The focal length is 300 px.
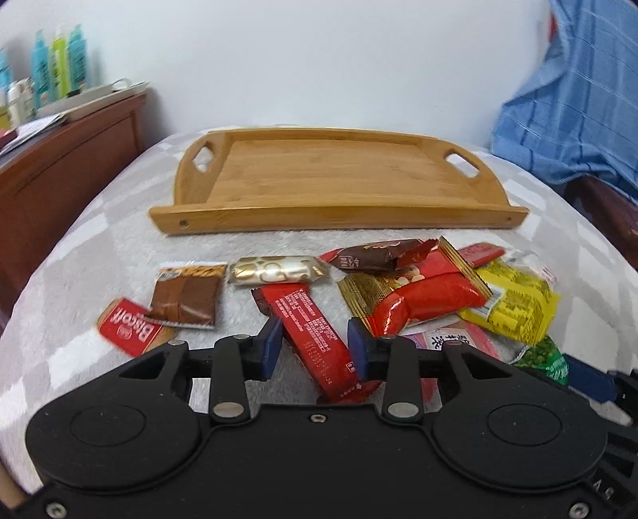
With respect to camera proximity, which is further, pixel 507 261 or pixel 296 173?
pixel 296 173

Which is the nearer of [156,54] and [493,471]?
[493,471]

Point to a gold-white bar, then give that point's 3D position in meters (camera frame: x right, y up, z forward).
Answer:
(275,272), at (-0.028, -0.013, 0.196)

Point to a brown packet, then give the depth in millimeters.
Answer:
(188,296), 175 millimeters

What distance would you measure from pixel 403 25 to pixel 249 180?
1.856ft

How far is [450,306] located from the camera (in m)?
0.168

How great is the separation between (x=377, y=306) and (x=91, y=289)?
0.745ft

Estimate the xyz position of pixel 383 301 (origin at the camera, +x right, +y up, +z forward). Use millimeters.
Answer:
(38, -28, 168)

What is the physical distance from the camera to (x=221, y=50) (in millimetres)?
531

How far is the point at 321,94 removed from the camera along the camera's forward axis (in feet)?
2.047

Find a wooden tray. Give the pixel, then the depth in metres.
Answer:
(339,218), 0.249 metres

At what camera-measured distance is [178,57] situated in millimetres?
523

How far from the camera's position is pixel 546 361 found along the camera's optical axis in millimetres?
135

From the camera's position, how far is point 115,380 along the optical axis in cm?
6.0

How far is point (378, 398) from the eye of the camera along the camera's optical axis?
0.474 ft

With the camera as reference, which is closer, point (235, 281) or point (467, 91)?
point (235, 281)

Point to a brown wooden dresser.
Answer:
[59, 168]

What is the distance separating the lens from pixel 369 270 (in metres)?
0.184

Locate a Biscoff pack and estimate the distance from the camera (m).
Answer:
[130, 329], 0.163 m

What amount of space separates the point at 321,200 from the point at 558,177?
0.693 metres

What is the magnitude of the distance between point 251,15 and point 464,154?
534mm

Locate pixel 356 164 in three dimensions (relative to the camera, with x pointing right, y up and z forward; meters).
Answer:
(0.049, 0.111, 0.364)

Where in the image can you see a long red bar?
[314, 319]
